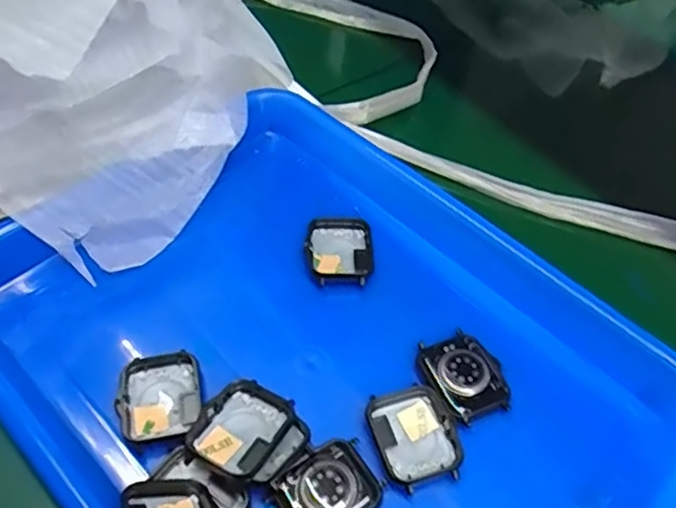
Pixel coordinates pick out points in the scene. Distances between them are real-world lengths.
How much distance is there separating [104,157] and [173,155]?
0.042 metres

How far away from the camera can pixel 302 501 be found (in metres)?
0.275

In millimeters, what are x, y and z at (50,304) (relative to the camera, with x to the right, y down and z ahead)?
(-183, 32, 404)

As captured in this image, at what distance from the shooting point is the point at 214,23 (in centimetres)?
37.9

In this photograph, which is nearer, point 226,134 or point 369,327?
point 369,327

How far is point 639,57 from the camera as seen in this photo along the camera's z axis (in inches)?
33.04

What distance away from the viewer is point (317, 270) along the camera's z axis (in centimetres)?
35.4

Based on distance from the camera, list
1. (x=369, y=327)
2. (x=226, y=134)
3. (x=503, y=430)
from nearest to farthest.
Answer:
(x=503, y=430) < (x=369, y=327) < (x=226, y=134)

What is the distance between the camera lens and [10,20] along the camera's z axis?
0.291m

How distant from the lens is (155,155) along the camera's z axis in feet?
1.222

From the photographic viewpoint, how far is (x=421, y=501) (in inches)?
11.24

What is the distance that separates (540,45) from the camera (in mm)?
853

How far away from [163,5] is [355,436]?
0.244m

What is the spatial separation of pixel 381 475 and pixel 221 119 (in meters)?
0.225

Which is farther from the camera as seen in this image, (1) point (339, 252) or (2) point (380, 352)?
(1) point (339, 252)

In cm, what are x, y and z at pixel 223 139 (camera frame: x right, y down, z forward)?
(-6.9, -6.8, 38.0)

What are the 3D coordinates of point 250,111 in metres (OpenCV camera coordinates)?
(-0.057, -0.093, 0.416)

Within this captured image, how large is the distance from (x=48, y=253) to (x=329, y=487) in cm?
20.5

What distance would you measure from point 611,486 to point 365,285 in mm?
155

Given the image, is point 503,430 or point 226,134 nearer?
point 503,430

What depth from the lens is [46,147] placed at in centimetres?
35.5

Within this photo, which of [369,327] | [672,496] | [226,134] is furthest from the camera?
[226,134]

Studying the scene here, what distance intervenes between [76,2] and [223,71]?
0.109m
